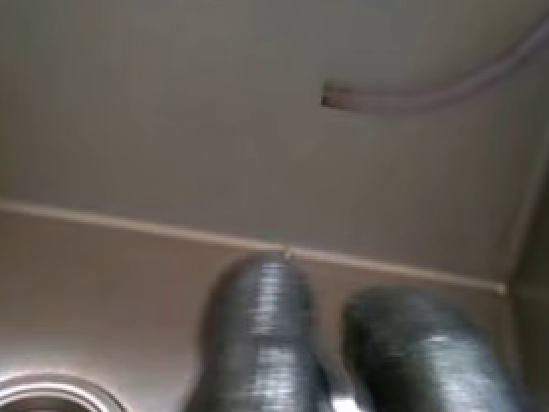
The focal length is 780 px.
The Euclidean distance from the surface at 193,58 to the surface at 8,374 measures 225 millimeters.
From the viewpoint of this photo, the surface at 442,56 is 461 millimeters away.
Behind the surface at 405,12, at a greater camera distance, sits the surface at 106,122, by 71 millimeters.
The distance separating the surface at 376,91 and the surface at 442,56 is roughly 43 millimeters.
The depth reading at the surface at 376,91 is 480 millimeters.
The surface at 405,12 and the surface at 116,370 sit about 268 millimeters from each other.
